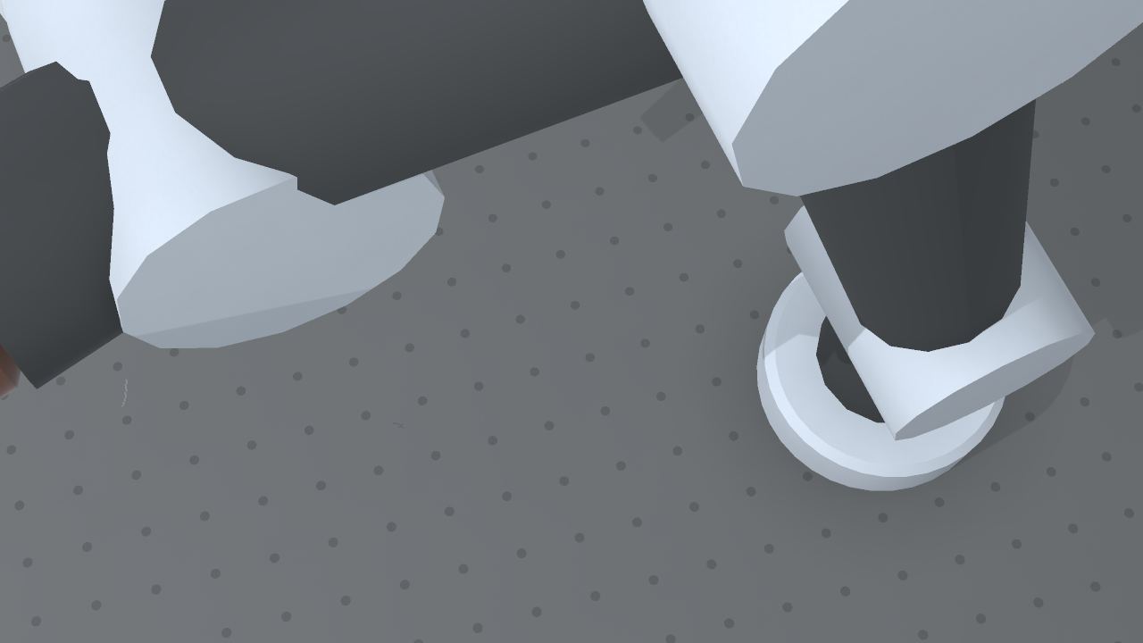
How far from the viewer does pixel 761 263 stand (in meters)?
0.640

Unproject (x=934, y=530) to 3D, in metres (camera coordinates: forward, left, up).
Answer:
(0.601, -0.153, -0.088)

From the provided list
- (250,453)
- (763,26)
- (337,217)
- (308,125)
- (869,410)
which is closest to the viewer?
(763,26)

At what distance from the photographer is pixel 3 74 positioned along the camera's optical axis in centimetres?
67.5

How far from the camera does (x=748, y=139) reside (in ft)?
0.610

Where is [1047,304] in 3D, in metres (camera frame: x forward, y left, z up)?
(0.474, -0.158, 0.005)

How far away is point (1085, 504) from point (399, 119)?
0.442 m

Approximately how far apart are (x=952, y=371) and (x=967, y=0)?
308 millimetres

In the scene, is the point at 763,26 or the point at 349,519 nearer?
the point at 763,26

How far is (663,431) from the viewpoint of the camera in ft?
2.020

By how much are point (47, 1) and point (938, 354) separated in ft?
0.974

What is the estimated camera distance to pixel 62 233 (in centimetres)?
29.4

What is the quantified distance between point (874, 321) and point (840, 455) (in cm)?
13.7

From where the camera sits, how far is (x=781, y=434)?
0.603m

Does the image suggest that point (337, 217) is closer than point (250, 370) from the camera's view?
Yes

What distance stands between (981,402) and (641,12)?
34.8 cm

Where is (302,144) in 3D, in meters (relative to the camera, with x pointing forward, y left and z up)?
(0.276, 0.052, 0.034)

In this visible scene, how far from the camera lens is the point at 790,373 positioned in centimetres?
58.7

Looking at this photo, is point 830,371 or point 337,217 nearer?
point 337,217

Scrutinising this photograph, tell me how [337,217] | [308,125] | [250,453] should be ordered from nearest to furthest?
[308,125] < [337,217] < [250,453]

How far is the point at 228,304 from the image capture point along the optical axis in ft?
1.075

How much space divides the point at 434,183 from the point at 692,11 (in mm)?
147

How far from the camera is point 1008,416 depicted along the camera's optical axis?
2.022ft
